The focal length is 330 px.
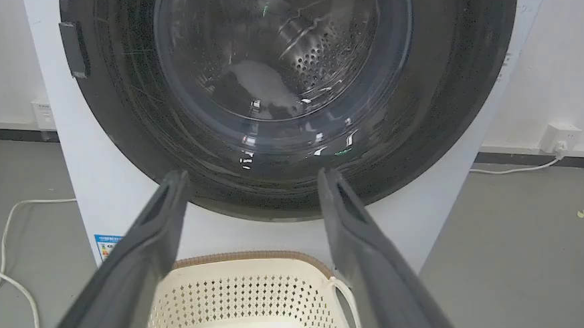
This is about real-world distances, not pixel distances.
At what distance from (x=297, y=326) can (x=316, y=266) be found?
0.453 ft

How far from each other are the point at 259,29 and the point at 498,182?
992 mm

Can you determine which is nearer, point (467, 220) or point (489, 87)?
point (489, 87)

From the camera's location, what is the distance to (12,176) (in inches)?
34.19

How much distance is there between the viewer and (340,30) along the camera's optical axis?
1.429ft

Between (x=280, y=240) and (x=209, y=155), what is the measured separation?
215mm

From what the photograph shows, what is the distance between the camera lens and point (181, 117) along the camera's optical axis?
43.4 cm

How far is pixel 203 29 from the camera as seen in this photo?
411 millimetres

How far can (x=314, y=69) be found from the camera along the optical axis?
18.28 inches

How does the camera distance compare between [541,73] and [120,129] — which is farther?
[541,73]

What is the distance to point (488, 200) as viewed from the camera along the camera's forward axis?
101.5 cm

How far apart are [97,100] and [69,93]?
0.178 feet

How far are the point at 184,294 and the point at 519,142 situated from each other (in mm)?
1171

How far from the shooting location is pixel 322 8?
41.9cm

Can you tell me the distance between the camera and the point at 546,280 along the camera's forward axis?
77.2 centimetres

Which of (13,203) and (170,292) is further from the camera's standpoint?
(13,203)

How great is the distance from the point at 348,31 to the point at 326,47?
0.03 metres

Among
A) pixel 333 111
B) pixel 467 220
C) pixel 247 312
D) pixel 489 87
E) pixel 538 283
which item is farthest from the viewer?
pixel 467 220

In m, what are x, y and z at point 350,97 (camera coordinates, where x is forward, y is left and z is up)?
(0.475, -0.083, 0.094)

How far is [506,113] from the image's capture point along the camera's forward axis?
109.1 centimetres

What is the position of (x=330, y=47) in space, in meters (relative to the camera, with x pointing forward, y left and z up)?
(0.449, -0.051, 0.158)

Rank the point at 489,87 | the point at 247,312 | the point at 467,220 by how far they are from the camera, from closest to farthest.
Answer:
the point at 489,87 → the point at 247,312 → the point at 467,220

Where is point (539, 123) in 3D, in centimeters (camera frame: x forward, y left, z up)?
(113.1, -81.2, 13.4)
